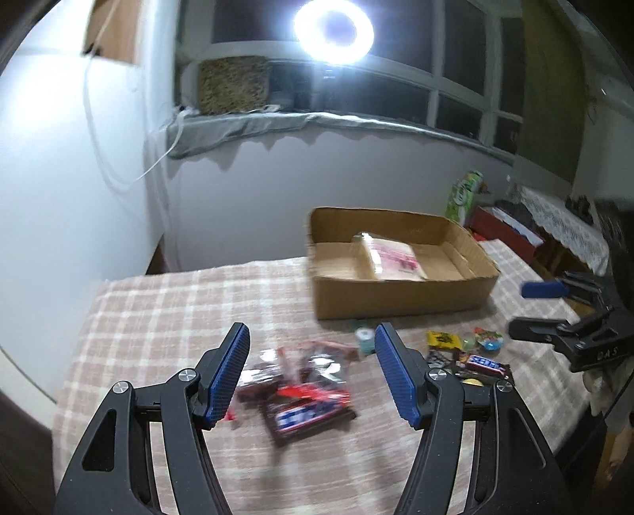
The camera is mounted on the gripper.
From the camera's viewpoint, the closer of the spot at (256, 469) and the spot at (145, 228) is the spot at (256, 469).
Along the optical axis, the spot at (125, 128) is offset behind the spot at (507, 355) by 14.1 centimetres.
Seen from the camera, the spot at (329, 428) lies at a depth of 17.1 centimetres.
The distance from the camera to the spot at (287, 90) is 103.1 centimetres.
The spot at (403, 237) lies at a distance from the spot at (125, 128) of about 63.6 centimetres.
